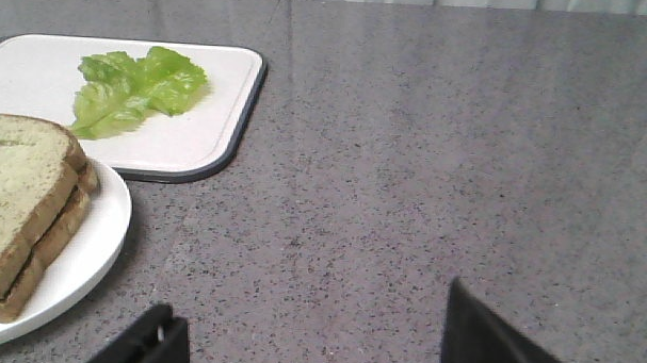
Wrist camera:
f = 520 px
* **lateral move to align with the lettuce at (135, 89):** left 7 in
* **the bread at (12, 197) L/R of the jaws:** left
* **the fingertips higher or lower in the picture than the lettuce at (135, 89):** lower
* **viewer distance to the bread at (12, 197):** 13 in
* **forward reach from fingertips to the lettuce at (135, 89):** 16 in
